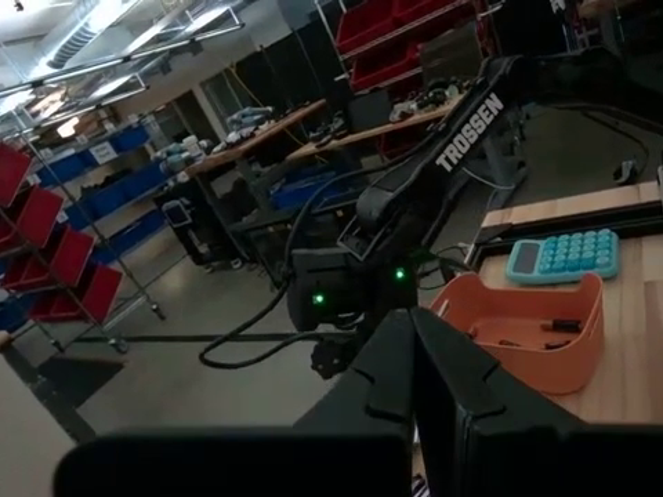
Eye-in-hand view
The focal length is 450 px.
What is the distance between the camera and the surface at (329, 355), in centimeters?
45.6

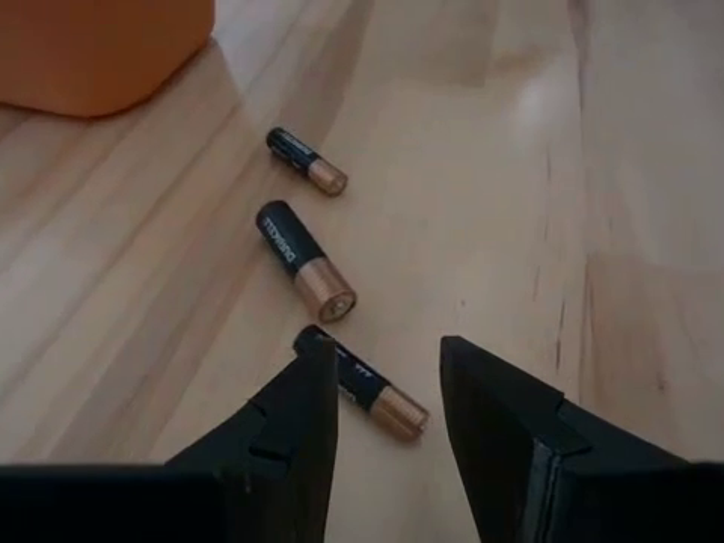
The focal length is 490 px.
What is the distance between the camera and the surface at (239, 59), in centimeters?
26.6

